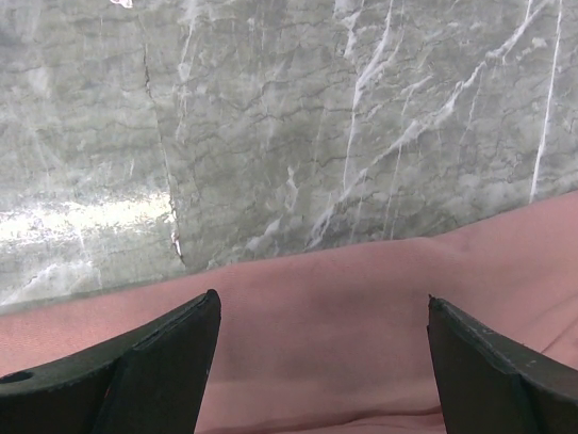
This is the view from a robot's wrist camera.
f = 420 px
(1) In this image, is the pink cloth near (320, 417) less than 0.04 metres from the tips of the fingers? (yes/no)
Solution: no
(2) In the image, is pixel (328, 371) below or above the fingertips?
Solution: below
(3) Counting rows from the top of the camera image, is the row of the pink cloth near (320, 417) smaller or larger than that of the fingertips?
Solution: larger
